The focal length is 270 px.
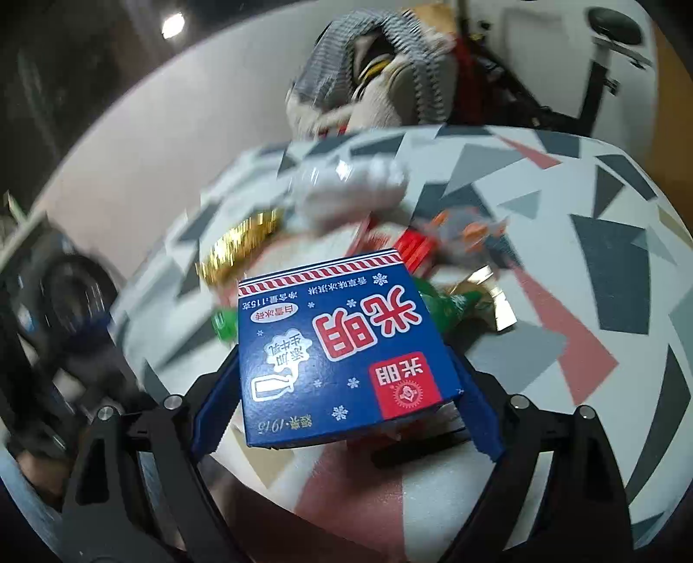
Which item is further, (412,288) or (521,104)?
(521,104)

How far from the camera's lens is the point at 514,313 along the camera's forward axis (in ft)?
0.562

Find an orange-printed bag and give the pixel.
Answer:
(468,234)

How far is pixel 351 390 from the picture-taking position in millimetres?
88

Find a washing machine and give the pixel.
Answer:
[65, 295]

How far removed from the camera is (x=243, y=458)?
0.163 metres

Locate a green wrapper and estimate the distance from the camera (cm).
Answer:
(451, 305), 14.9 cm

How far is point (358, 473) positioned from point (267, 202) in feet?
1.304

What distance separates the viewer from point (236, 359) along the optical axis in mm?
98

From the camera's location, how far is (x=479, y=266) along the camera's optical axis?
0.688 ft

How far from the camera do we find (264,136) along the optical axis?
1.017 m

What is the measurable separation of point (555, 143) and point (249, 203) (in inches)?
21.48

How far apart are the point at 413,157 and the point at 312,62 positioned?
2.317 feet

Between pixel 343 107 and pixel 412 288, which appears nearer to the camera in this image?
pixel 412 288

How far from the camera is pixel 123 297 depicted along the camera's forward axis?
41.1cm

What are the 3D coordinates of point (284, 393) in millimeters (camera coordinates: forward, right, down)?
(87, -22, 41)

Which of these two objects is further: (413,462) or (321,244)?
(321,244)

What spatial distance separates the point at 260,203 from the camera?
0.421m

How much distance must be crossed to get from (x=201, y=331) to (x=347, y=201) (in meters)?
0.215

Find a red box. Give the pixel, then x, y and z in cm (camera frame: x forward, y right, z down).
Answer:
(414,249), at (21.4, 5.5, -2.3)

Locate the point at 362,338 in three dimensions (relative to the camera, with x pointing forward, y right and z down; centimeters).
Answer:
(10.1, 0.6, 2.4)
